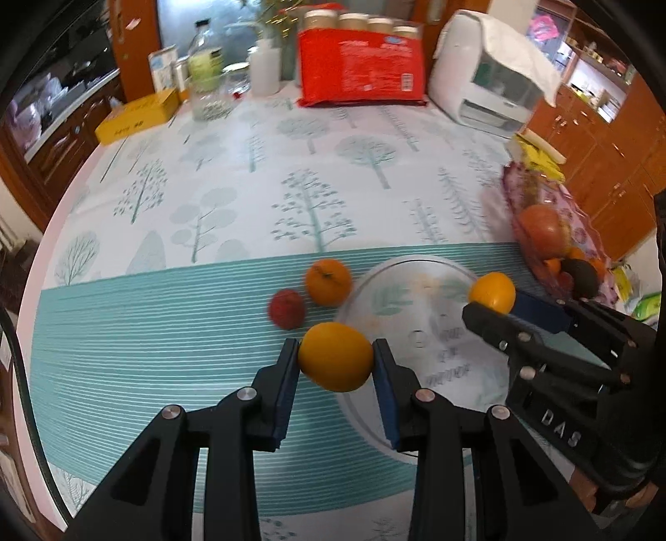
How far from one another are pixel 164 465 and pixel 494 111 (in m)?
0.68

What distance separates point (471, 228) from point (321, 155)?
8.64 inches

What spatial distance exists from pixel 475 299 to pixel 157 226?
0.31 m

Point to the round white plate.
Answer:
(421, 291)

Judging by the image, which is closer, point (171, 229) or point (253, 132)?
point (171, 229)

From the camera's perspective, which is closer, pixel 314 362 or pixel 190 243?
pixel 314 362

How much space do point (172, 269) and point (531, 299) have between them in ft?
0.98

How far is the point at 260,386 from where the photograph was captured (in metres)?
0.08

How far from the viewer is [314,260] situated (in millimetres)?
239

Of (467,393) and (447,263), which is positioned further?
(447,263)

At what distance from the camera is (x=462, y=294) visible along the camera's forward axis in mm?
241

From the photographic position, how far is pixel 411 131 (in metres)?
0.39

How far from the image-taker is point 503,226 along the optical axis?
30.2 cm

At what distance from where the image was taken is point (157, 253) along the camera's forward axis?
0.22 meters

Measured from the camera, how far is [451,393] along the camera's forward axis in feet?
0.64

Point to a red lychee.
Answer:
[286, 308]

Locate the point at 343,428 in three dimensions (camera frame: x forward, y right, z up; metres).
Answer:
(0.174, 0.009, -0.113)

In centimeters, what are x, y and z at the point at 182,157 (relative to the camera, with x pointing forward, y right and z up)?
(29.7, -22.0, 18.4)

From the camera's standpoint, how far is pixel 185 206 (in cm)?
25.4
